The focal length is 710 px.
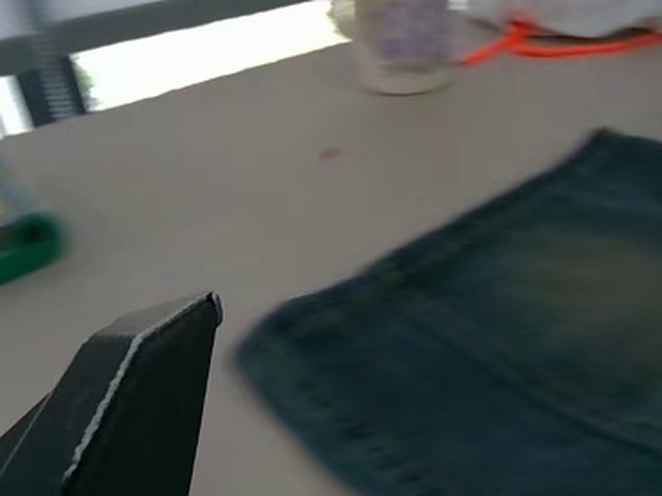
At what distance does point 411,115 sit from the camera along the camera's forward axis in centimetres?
46.7

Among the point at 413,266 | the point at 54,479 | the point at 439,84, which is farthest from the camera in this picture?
the point at 439,84

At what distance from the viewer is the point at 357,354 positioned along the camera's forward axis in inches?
10.94

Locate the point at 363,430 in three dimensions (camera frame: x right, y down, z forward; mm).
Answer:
(11, 64, 243)

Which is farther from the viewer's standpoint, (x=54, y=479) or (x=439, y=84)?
(x=439, y=84)

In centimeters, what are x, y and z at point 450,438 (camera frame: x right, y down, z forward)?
(4.1, 6.5, 23.6)

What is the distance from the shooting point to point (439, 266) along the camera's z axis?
316 mm

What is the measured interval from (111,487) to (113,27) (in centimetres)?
72.2

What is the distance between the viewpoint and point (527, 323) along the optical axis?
0.279 meters

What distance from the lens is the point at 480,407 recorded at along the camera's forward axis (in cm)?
24.6

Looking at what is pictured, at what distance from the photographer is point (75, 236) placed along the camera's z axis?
0.381 metres

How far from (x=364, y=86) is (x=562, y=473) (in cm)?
34.1

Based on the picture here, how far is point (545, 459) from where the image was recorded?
0.220 meters

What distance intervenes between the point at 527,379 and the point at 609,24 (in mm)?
405

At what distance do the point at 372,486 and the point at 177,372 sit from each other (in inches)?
6.00

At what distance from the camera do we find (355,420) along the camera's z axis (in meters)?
0.249

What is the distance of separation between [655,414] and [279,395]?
5.30 inches

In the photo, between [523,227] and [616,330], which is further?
[523,227]

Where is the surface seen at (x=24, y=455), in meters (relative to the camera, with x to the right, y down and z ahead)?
(-0.028, 0.019, 0.066)

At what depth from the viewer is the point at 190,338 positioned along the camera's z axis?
9.3cm

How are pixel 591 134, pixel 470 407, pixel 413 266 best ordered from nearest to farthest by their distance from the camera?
1. pixel 470 407
2. pixel 413 266
3. pixel 591 134

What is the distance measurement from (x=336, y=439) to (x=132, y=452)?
177mm

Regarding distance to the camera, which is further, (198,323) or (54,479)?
(198,323)
